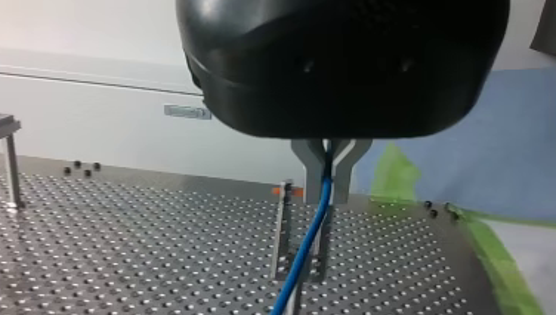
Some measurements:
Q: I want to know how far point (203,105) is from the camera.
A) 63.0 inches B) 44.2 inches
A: B
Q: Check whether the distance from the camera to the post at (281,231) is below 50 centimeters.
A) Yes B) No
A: A
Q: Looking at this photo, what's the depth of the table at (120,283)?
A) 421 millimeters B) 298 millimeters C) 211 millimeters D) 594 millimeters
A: A
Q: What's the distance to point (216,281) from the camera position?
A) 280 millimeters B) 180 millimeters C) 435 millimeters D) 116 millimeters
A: C
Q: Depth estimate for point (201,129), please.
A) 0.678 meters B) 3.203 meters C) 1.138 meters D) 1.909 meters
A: C
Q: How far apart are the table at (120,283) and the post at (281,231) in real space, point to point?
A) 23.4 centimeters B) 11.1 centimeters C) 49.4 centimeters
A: A
